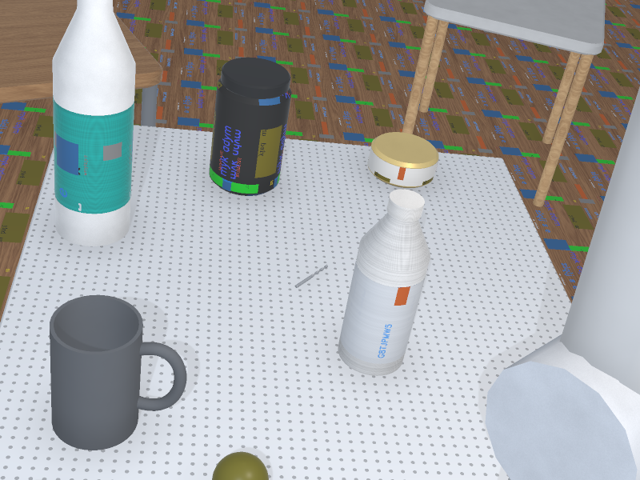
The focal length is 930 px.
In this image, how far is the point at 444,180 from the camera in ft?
3.820

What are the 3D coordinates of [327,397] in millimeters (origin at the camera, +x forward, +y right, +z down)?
(819, 7, 138)

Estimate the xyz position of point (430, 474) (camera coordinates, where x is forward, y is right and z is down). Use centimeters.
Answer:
(76.3, 9.0, 19.2)

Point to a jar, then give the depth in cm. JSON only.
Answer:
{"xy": [250, 126], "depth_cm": 100.9}

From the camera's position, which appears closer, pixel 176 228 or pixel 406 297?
pixel 406 297

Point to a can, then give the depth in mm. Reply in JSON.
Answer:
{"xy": [402, 160], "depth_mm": 1118}

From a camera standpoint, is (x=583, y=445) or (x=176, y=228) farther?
(x=176, y=228)

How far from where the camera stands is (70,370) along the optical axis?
68.6 cm

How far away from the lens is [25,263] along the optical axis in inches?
35.77

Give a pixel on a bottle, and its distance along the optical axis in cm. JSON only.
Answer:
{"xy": [386, 288], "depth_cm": 79.3}

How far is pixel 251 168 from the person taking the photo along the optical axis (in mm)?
1040

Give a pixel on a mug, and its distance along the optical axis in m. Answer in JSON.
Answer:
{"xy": [102, 378], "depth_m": 0.690}

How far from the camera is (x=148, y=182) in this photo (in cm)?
106.0

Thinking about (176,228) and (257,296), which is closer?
(257,296)

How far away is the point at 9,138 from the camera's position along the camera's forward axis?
7.676ft

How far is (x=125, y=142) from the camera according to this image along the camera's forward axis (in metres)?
0.901

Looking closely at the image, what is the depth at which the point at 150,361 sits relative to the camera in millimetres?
823

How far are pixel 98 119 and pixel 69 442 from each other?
303 mm

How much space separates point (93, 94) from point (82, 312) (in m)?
0.225

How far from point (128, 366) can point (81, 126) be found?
0.899 feet

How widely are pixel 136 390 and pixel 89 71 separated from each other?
29.9 cm
